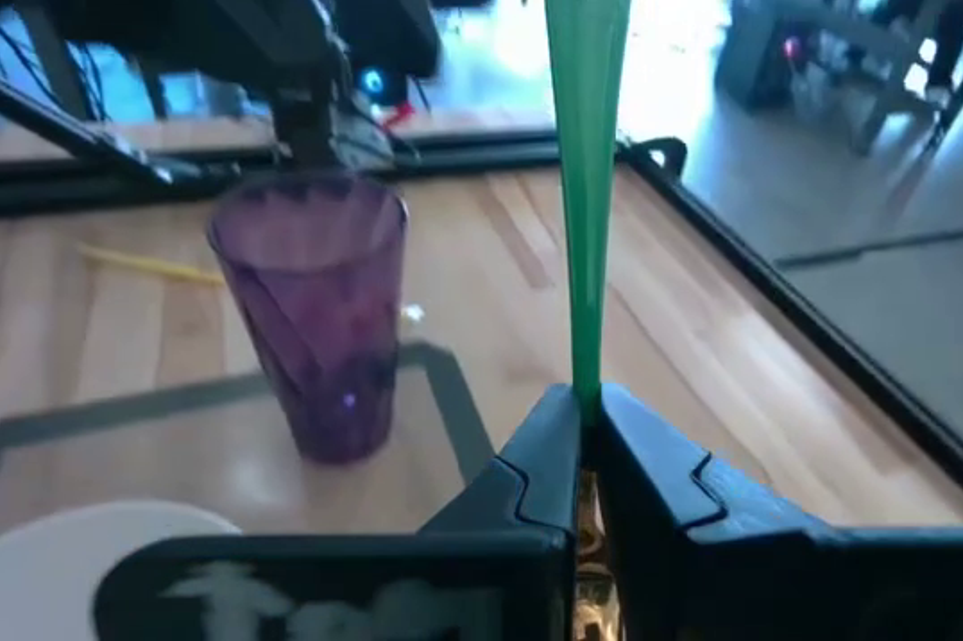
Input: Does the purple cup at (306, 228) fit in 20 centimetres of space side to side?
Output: yep
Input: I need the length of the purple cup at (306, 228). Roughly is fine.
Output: The object referred to as the purple cup at (306, 228) is roughly 15 centimetres long.
